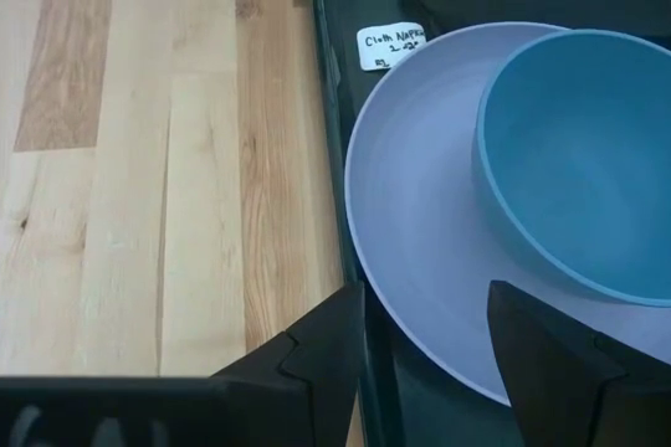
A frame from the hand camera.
(1) How far past the fingertips, in the pointing direction, is the white label at (389, 49)? I need it in inches. Round it.
Solution: 9 inches
(2) How much should the claw move across and up or down to aim at the white label at (389, 49)? I need it in inches. Round it.
Solution: Left: 0 inches, up: 3 inches
